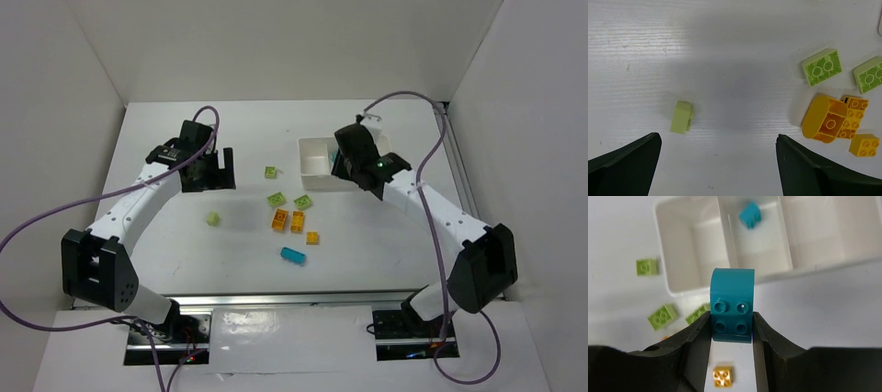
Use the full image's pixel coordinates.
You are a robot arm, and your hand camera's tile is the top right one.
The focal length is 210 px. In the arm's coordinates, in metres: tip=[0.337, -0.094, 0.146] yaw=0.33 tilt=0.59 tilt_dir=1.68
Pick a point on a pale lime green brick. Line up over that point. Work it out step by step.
Pale lime green brick: pixel (681, 117)
Going straight down, the gripper lands at: (704, 97)
Gap right in the picture ≈ -0.030 m
Gap up in the picture ≈ -0.017 m
Picture right, in the arm's axes = (cos(yaw), sin(yaw)) = (cos(0.33), sin(0.33)) = (0.946, 0.324)
Picture up, in the arm's axes = (-sin(yaw), cos(yaw)) = (-0.324, 0.946)
Move = gap right × picture right + gap up × picture up = -0.030 × (0.946, 0.324) + (-0.017) × (-0.324, 0.946) = (-0.023, -0.026) m
Goal = tip + move = (0.337, -0.094) + (-0.023, -0.026) = (0.314, -0.120) m
Distance to move = √((-0.023)² + (-0.026)²) = 0.035 m
Lined up before moving (within 0.02 m)? 0.035 ≥ 0.02, so no
